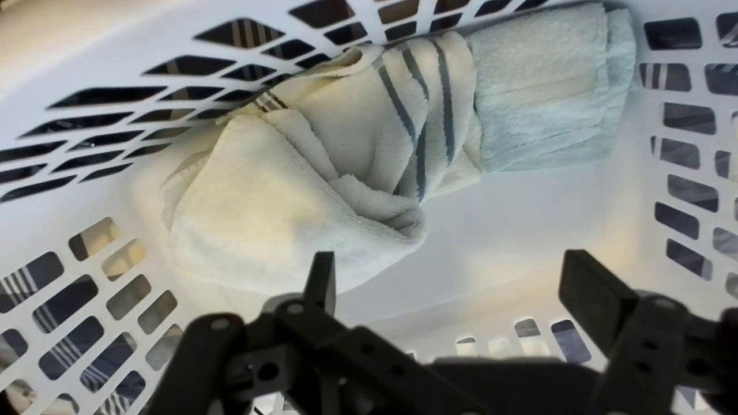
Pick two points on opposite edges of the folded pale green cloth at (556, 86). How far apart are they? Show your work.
Physical size ~ 12.8 cm
Endpoints: (475, 93), (632, 81)
Apparent size = sqrt((632 - 475)**2 + (93 - 81)**2) = 157 px
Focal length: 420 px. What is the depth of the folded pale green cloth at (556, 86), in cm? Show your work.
Depth = focal length * physical size / apparent size = 420 * 12.8 / 157 = 34.2 cm
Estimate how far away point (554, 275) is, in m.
0.438
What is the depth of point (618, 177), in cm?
39.6
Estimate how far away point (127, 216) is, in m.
0.409
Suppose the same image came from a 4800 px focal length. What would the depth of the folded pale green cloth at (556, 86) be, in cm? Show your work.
Depth = focal length * physical size / apparent size = 4800 * 12.8 / 157 = 391.3 cm
